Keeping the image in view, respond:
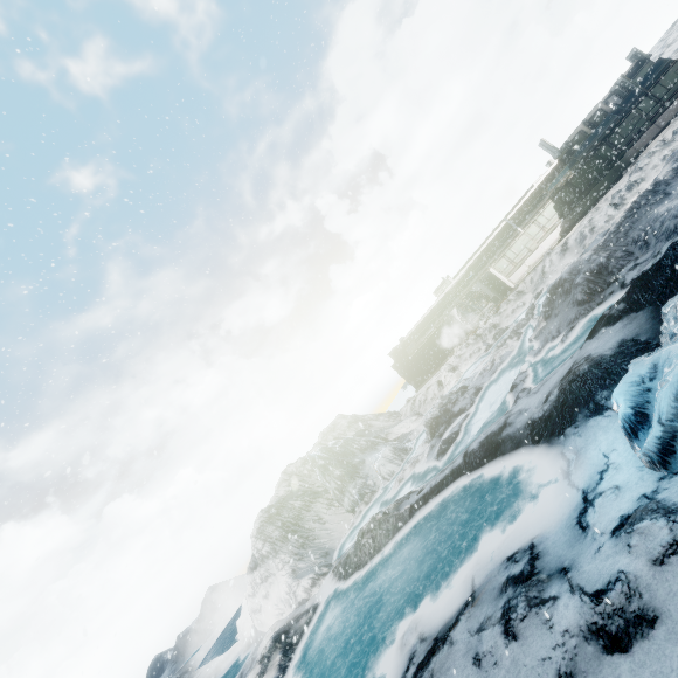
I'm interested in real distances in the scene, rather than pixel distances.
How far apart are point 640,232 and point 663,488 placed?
45.5ft

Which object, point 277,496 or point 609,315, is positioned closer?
point 609,315

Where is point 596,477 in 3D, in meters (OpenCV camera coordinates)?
(5.71, 3.06, 8.21)

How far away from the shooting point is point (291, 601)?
21.7 m

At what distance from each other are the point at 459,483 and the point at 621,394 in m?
8.16

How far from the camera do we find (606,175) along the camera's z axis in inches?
1126

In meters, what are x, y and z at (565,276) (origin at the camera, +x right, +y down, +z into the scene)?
(11.41, -3.14, 18.57)

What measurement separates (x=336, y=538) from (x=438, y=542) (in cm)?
1391

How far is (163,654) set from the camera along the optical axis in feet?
207

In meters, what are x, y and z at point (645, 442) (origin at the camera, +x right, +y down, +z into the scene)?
(5.83, 1.96, 7.02)

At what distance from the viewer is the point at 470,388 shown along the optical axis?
23619mm

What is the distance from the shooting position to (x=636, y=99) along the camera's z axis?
88.8 feet

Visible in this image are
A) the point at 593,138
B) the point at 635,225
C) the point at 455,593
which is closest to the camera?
the point at 455,593

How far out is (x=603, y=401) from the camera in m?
9.81

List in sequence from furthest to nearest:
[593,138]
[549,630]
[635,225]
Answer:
[593,138]
[635,225]
[549,630]

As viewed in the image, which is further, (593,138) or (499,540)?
(593,138)

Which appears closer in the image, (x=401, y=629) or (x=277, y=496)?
(x=401, y=629)

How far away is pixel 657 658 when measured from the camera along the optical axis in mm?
4681

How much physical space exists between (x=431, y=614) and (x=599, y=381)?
7792 millimetres

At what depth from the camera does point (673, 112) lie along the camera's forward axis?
26129 mm

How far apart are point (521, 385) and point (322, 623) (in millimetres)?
14079

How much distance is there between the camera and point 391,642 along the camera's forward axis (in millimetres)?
11025

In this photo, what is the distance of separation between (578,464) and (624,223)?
525 inches
